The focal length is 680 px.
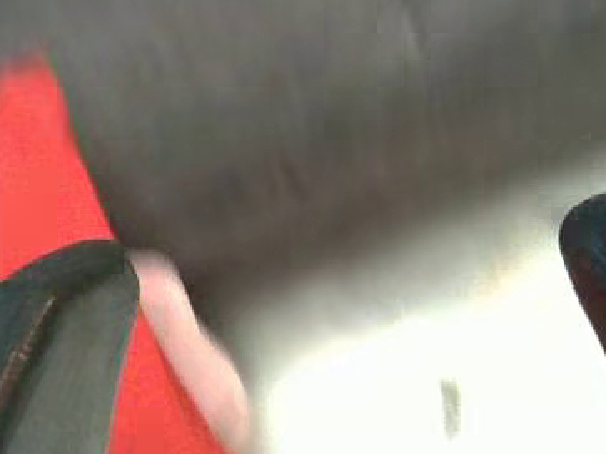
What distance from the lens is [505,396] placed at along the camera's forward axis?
0.725m

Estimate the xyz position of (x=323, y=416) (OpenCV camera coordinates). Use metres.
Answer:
(0.022, 0.213, 0.739)

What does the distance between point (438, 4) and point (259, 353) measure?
1.479 feet

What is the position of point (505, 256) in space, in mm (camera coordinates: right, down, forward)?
(246, 38, 829)

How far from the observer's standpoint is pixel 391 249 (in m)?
0.854

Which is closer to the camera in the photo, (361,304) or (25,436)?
(25,436)

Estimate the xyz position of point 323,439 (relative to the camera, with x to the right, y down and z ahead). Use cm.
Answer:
(2.1, 23.5, 72.4)

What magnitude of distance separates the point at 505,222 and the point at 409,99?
13.83 inches

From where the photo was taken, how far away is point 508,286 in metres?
0.804

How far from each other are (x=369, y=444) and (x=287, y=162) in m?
0.335

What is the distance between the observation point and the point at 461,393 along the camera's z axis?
0.733 m

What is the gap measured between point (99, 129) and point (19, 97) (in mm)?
88

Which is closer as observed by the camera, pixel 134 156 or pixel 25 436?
pixel 25 436

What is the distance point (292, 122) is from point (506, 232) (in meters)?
0.417

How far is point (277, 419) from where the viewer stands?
744 mm

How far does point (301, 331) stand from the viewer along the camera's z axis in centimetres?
80.6

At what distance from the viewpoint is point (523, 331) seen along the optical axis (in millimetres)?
767

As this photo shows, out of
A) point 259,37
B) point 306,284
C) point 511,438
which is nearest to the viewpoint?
point 259,37

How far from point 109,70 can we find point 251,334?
1.381 ft

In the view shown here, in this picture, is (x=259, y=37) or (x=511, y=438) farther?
(x=511, y=438)

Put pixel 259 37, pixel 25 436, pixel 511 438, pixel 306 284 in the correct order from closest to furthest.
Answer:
pixel 25 436 → pixel 259 37 → pixel 511 438 → pixel 306 284

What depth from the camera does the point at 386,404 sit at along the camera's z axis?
73.7cm

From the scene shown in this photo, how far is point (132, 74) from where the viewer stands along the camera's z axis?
480 mm
